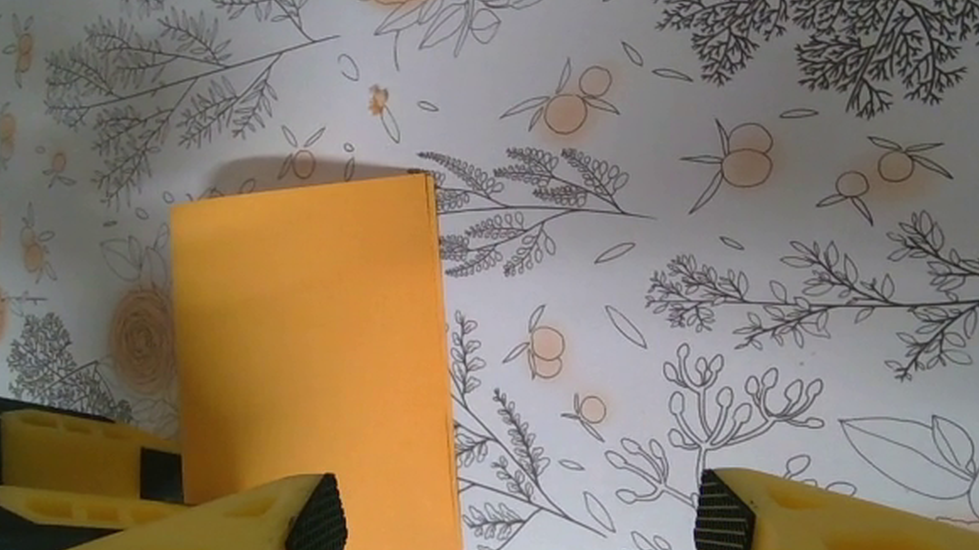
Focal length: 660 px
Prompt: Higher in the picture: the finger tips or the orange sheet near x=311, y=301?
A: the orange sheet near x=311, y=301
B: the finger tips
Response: A

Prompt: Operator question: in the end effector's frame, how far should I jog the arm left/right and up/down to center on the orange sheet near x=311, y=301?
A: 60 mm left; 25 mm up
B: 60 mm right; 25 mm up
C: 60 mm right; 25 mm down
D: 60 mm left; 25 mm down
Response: D

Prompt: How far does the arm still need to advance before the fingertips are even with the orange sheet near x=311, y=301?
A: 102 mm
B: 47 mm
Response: A

